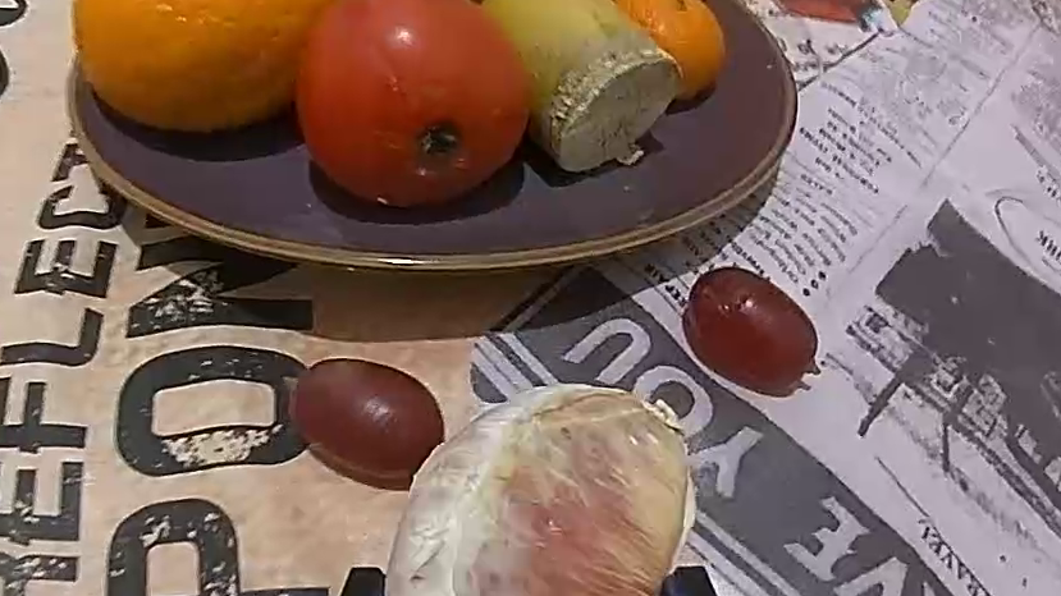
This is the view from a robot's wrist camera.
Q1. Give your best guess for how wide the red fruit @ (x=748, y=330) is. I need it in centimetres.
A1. 2.9 cm.

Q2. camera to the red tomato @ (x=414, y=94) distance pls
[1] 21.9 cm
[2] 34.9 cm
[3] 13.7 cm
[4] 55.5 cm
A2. 3

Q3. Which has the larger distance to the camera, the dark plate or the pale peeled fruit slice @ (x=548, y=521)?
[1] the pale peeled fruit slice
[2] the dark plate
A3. 2

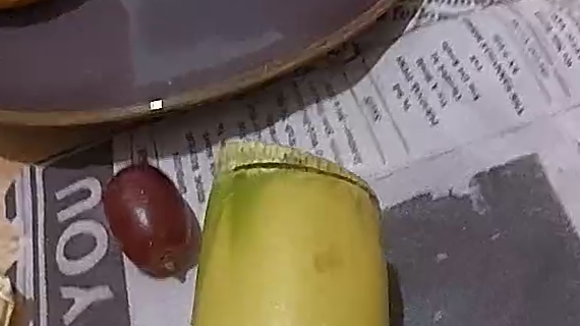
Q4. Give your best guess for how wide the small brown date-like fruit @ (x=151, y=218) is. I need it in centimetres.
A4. 2.0 cm.

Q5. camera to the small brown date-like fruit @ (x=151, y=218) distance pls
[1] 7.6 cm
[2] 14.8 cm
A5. 2

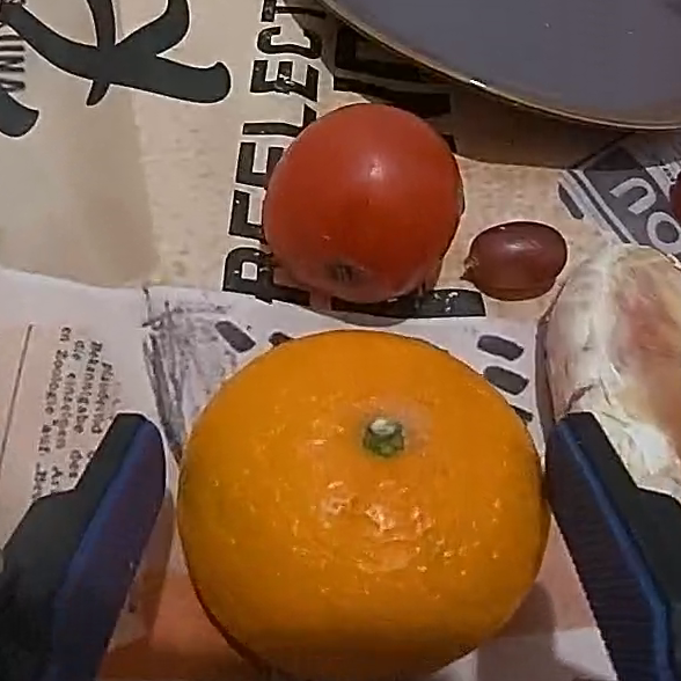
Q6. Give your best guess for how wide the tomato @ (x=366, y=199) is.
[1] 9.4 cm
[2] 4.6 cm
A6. 2

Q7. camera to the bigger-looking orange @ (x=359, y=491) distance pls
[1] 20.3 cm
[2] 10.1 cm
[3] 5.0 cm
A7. 2

